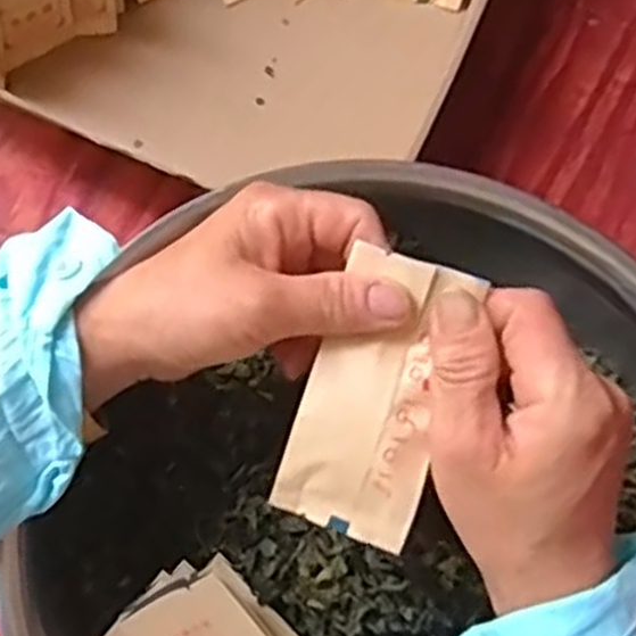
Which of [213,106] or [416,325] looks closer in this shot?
[416,325]

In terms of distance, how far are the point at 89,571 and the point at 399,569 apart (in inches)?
5.63

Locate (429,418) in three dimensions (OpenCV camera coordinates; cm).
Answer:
(3.9, 3.6, 34.7)

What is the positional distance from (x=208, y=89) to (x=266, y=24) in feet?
0.205

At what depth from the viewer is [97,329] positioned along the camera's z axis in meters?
0.337

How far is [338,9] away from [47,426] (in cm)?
37.5

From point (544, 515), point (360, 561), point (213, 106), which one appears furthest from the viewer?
point (213, 106)

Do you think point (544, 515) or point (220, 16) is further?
point (220, 16)

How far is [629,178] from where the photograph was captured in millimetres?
583

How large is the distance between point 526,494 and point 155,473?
175 millimetres

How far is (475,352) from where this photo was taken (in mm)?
334

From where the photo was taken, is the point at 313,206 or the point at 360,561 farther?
the point at 360,561

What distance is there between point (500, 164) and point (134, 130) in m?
0.226

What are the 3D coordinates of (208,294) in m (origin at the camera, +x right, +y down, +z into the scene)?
(-0.041, -0.009, 0.330)

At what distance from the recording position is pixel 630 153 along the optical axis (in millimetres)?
590

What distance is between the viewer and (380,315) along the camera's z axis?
1.116 ft

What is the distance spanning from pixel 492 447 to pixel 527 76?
0.345 metres

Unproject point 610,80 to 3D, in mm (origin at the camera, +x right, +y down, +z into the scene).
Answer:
(184, -155, 607)

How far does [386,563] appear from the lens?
1.356ft

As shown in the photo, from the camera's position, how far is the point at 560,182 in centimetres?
57.7

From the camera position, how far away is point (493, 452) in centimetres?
32.9

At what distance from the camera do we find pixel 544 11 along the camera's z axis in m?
0.616

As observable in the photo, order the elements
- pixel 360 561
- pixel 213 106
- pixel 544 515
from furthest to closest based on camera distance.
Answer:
1. pixel 213 106
2. pixel 360 561
3. pixel 544 515
